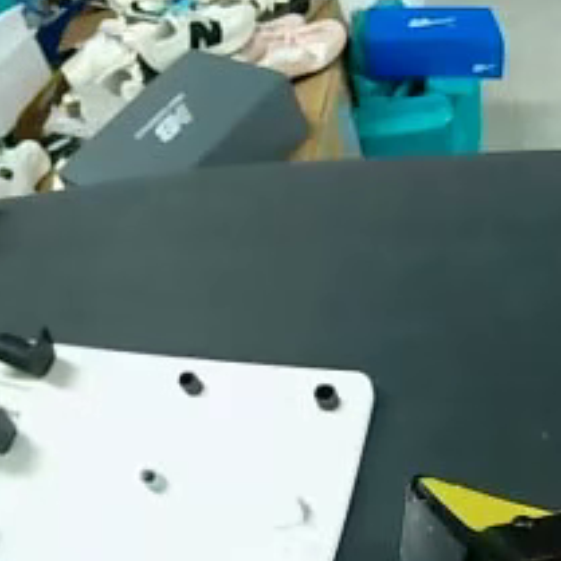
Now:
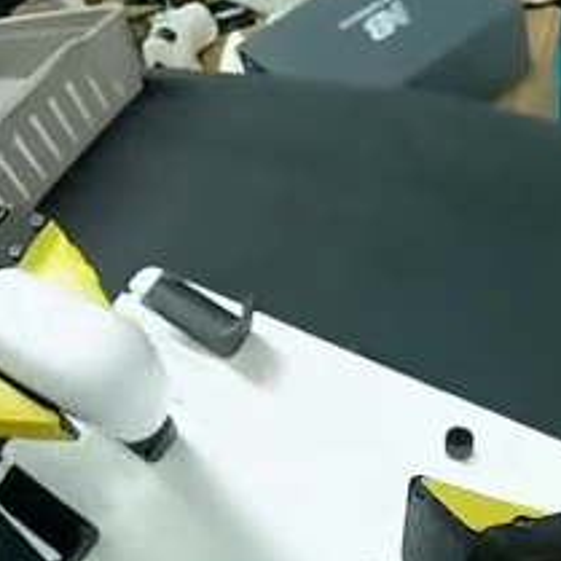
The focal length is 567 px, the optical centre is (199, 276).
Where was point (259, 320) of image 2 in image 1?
[63, 349]
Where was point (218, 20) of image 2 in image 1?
[50, 152]
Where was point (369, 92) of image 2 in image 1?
[133, 182]
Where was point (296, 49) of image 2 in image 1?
[101, 163]
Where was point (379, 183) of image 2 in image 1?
[139, 243]
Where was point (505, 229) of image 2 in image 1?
[224, 247]
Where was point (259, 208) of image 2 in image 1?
[61, 281]
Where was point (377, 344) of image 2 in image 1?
[140, 344]
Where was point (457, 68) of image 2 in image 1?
[237, 146]
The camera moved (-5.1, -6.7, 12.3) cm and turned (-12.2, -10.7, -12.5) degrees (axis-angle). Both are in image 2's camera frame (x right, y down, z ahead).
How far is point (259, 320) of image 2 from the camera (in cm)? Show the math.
Match in image 1: (63, 349)
Lens distortion: small
With the camera's turn undone = (63, 349) rotated by (12.2, 10.7, 12.5) degrees = (172, 209)
Parallax in y = 209 − 320 = -111 px
Pixels from centre = 209 − 276 = -67 px
Depth = (focal length × move down − pixels from centre × move ahead) ÷ parallax = (567 × (-6.7) − (-67) × 12.3) ÷ (-111) = (-3798.9 − (-824.1)) ÷ (-111) = -2974.8 ÷ (-111) = 26.8 cm
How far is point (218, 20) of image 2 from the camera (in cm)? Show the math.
Match in image 1: (50, 152)
Lens distortion: too large to triangulate
Estimated depth ≈ 103.4 cm
